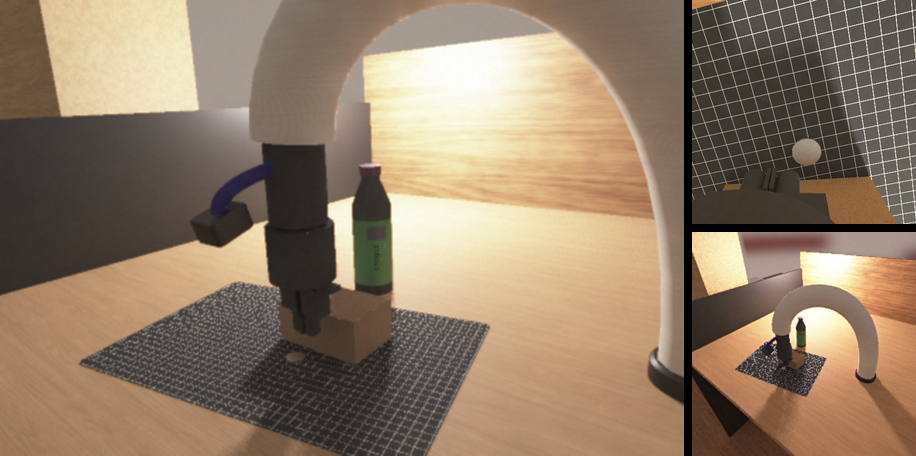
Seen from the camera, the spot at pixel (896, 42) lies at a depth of 15.1cm.
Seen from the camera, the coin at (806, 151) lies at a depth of 16.7cm.
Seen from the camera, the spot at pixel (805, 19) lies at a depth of 14.4cm.
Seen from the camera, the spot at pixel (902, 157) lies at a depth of 17.4cm.
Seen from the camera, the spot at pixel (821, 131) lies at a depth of 16.6cm.
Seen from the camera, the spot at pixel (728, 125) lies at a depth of 16.1cm.
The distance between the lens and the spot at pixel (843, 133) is 16.6cm.
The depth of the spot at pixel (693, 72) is 15.0cm.
